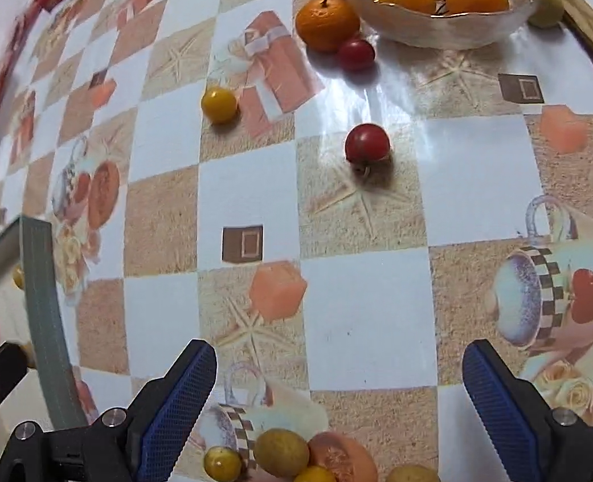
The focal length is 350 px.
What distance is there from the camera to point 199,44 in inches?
9.14

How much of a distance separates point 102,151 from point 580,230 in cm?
32.9

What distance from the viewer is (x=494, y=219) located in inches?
5.79

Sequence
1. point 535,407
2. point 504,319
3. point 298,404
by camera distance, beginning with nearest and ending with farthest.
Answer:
1. point 535,407
2. point 504,319
3. point 298,404

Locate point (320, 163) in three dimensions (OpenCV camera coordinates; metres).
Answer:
(0.012, -0.041, 0.181)

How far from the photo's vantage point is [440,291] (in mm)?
151

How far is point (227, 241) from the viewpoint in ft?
0.63

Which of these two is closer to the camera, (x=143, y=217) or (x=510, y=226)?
(x=510, y=226)

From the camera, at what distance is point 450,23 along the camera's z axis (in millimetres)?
125

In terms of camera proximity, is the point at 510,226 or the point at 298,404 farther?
the point at 298,404

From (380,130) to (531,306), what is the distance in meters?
0.11

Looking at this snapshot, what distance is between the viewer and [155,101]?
236 mm

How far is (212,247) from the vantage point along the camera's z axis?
0.643 ft

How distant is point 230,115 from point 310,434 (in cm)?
18.5

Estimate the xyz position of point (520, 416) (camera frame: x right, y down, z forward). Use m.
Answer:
(0.053, 0.043, 0.064)

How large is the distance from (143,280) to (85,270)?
6.9 centimetres

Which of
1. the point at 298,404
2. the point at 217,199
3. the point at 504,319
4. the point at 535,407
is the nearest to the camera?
the point at 535,407

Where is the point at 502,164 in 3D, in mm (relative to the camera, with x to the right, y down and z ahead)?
(101, -39, 149)

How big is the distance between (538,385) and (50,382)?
31.7 cm

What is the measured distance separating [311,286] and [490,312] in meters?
0.09

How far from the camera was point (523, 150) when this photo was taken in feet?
0.48

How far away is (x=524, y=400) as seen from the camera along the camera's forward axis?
0.07 m

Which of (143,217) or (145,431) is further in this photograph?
(143,217)
